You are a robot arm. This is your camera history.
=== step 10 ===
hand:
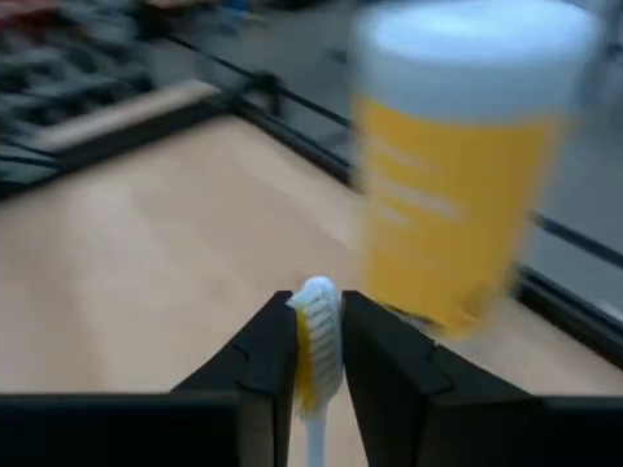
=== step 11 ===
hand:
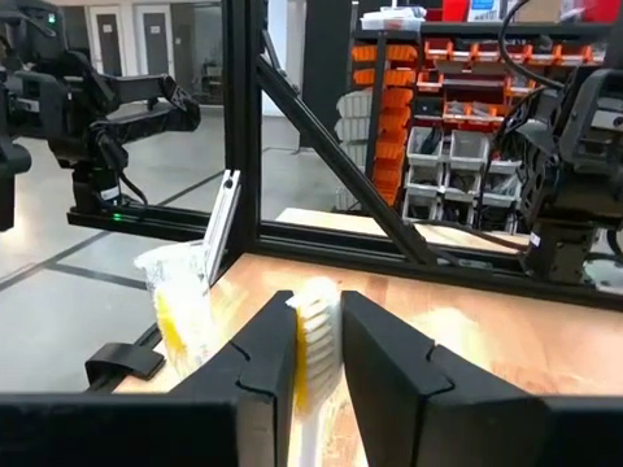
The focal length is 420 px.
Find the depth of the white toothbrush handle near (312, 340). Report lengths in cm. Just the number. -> 9.9
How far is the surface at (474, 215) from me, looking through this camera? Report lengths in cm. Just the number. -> 203.7
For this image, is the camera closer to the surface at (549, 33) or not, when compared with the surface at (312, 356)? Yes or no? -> no
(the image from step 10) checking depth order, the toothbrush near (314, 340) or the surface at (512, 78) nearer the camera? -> toothbrush near (314, 340)
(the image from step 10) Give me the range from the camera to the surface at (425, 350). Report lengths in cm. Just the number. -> 7.1
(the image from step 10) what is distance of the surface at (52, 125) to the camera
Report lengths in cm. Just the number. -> 189.2
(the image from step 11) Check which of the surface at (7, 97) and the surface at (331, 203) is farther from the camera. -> surface at (331, 203)
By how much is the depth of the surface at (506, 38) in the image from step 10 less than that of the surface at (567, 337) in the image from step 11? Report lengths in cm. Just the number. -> 22.2
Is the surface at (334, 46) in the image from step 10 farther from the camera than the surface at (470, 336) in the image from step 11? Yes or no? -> yes
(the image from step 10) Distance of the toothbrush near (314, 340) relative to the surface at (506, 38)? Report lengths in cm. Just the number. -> 15.7
